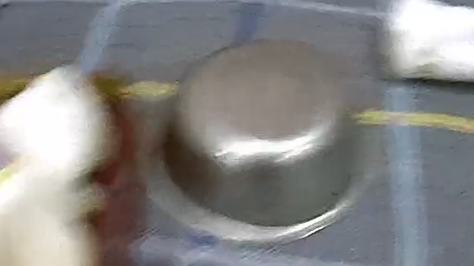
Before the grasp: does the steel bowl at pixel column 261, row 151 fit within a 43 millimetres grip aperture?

Nope.

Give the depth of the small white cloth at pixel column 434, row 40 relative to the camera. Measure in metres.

0.311 metres.

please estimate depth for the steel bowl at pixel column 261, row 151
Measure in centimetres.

24.9 centimetres.

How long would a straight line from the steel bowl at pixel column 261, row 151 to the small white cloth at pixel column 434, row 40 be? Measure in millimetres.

151 millimetres.

